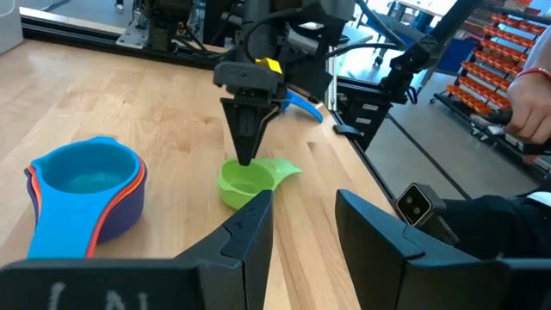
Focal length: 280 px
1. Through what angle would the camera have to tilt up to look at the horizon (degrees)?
35
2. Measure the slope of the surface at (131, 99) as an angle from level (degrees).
0
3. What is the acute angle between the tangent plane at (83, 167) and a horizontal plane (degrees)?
71
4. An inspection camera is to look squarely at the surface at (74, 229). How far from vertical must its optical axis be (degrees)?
10
